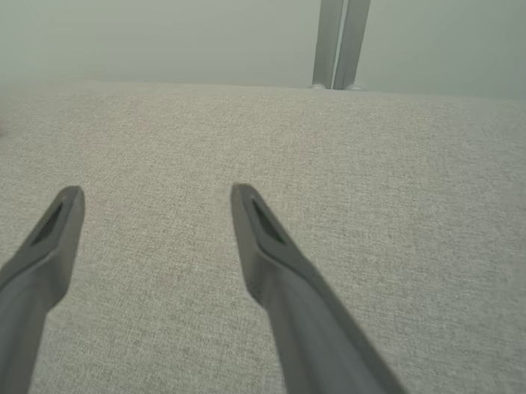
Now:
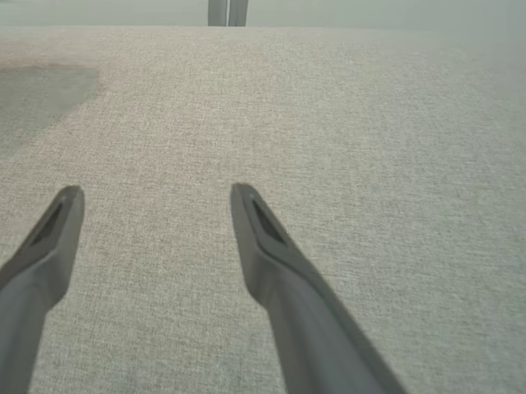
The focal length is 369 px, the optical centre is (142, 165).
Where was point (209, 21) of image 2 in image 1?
[313, 81]
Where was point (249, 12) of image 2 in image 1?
[359, 73]
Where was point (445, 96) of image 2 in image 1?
out of view
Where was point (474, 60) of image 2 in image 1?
out of view
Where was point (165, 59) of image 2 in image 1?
[291, 130]
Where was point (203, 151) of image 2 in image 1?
[353, 247]
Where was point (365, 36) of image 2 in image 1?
[520, 114]
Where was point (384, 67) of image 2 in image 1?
out of view
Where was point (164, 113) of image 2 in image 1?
[300, 195]
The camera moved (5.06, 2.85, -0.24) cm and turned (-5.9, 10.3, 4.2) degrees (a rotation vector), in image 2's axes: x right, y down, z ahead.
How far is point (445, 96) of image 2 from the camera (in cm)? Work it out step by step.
In image 1: out of view, so can't triangulate
Depth by eye ≈ 29.2 cm
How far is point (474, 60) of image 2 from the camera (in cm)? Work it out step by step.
In image 1: out of view, so can't triangulate
Depth by eye ≈ 33.6 cm
